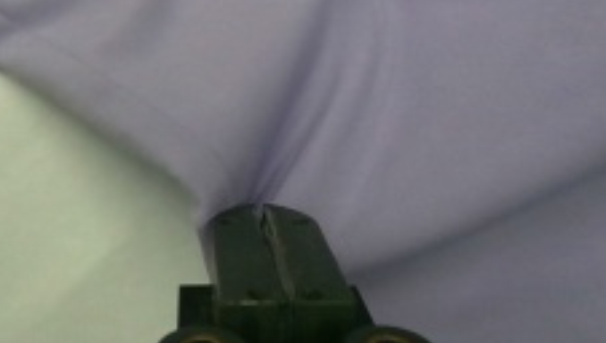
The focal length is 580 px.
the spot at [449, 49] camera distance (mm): 128
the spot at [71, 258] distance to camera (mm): 117
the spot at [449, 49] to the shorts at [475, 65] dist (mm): 6
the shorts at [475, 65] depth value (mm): 127
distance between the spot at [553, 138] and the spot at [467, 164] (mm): 18
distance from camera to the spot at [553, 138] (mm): 120
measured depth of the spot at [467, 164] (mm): 116
